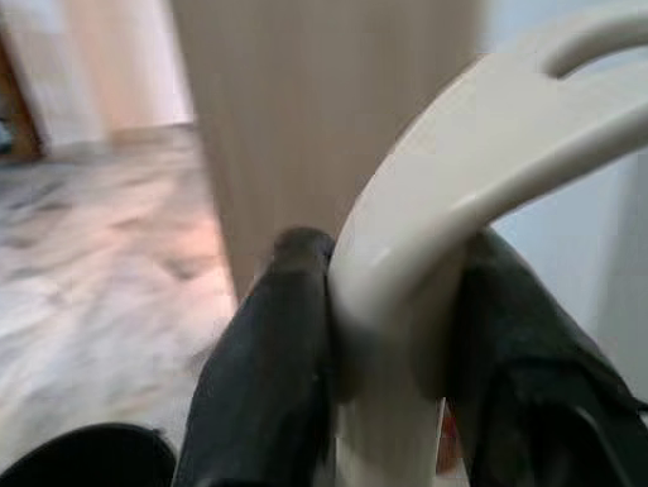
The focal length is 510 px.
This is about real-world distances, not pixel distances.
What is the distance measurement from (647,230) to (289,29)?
1.959ft

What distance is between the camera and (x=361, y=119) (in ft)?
2.77

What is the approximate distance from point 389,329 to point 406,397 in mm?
17

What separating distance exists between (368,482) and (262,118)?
0.80 metres

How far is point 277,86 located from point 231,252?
32.9 cm

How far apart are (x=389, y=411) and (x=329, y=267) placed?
27 mm

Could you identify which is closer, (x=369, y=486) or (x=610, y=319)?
(x=369, y=486)

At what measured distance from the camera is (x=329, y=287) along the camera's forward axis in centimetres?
7.1

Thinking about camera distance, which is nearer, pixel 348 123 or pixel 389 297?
pixel 389 297

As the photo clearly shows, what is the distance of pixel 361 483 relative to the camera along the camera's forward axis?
0.325ft

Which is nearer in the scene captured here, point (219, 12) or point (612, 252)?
point (612, 252)

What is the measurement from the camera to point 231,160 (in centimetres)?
88.6

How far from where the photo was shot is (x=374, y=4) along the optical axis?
780 mm

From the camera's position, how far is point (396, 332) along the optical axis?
0.07m

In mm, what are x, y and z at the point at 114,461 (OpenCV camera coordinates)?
(-334, 346, 803)

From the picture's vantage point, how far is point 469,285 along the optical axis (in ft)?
0.22

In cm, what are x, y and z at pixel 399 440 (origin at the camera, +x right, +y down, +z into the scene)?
(1.3, 3.4, 8.8)

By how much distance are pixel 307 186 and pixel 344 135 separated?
111 mm

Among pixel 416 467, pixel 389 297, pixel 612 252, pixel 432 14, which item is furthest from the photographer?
pixel 432 14

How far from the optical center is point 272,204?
925 mm

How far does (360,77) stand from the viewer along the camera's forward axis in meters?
0.82

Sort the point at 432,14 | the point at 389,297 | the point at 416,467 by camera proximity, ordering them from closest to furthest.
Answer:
the point at 389,297 < the point at 416,467 < the point at 432,14

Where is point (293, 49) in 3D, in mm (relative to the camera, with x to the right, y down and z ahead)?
(-48, -302, 803)
